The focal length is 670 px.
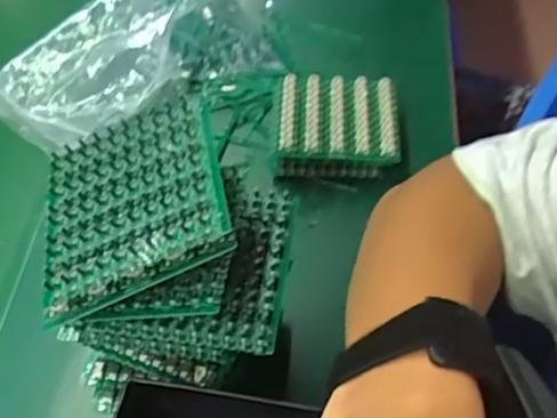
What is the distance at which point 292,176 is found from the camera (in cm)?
49.3

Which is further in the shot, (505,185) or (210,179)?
(505,185)

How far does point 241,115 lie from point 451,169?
0.714 ft

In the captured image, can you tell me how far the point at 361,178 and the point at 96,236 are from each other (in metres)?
0.255

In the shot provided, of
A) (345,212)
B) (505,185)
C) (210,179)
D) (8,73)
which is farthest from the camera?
(8,73)

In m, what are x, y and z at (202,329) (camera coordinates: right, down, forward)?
(-0.034, 0.054, 0.301)

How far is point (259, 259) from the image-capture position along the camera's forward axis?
0.323 m

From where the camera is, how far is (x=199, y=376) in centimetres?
32.2

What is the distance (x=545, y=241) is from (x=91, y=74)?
34.4 centimetres

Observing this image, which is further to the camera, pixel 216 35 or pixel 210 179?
pixel 216 35

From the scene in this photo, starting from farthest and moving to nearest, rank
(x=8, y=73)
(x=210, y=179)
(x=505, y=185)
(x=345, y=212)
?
(x=8, y=73)
(x=345, y=212)
(x=505, y=185)
(x=210, y=179)

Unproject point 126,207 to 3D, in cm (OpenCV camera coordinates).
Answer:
(-6.4, -0.1, 28.5)

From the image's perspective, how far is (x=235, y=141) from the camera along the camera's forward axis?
52.9 cm

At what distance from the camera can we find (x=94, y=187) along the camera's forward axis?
0.982 feet

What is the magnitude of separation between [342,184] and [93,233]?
246 millimetres

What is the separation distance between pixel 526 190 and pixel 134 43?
312 millimetres

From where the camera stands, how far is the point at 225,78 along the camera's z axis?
0.570 m

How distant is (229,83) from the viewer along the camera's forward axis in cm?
55.8

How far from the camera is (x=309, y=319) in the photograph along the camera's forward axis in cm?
45.1

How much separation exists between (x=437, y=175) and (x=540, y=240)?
0.070 meters

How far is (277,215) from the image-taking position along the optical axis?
0.339 m

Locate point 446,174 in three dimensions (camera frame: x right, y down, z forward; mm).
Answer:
(94, -19, 372)

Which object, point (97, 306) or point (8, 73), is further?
point (8, 73)
